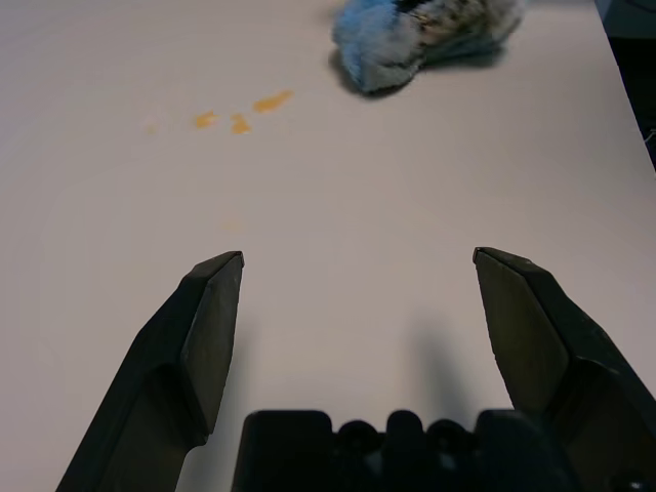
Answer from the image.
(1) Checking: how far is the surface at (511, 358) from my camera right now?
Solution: About 104 millimetres.
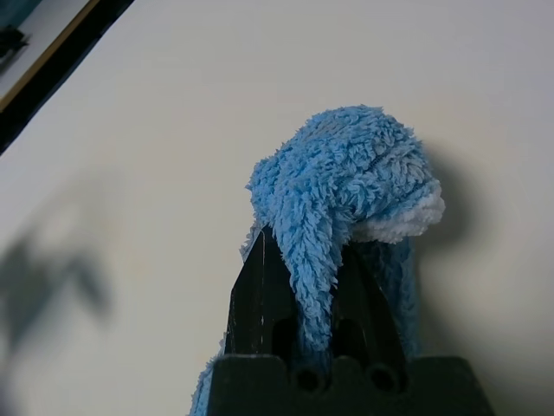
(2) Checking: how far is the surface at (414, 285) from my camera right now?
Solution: About 117 millimetres.
